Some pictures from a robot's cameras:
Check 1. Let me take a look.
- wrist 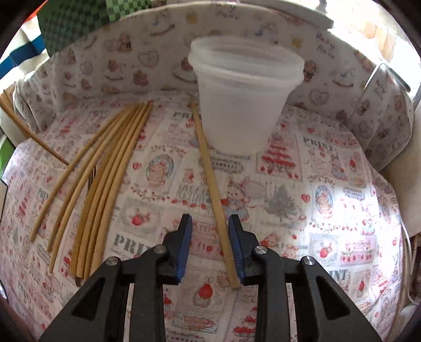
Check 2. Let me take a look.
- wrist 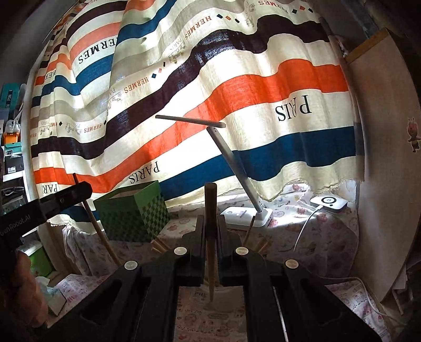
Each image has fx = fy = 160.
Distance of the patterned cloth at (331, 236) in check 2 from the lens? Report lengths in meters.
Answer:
0.296 m from the camera.
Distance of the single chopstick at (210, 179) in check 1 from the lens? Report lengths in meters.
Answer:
Roughly 0.149 m from the viewpoint.
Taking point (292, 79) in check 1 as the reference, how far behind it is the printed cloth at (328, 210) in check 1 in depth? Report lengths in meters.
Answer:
Just about 0.049 m.
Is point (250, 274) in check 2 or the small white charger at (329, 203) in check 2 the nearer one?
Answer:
The nearer one is point (250, 274) in check 2.
